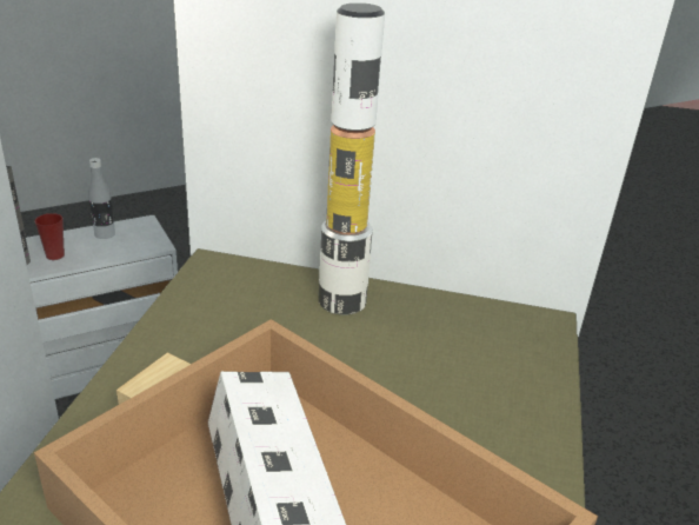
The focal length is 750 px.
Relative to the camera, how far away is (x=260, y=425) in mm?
654

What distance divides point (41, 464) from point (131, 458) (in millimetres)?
106

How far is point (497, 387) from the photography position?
89.4 centimetres

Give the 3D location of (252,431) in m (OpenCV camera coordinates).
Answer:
(-0.085, 0.148, 0.644)

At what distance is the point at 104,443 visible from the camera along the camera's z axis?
70.3 cm

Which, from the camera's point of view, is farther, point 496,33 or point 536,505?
point 496,33

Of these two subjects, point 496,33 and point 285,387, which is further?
point 496,33

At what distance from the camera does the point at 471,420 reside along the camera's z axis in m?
0.84

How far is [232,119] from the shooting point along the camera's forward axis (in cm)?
101.1

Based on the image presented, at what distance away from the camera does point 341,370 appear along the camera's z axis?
2.578 feet

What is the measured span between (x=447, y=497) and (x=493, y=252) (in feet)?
1.27

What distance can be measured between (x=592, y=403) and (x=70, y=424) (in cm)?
182.4

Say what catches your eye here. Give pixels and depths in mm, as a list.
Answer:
- box (277, 491): 595 mm
- can (357, 66): 833 mm

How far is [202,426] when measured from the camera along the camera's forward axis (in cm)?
80.0

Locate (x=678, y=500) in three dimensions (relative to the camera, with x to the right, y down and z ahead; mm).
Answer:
(850, 618, 1966)

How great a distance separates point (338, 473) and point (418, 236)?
392 millimetres

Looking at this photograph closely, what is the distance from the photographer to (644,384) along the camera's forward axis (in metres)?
2.37
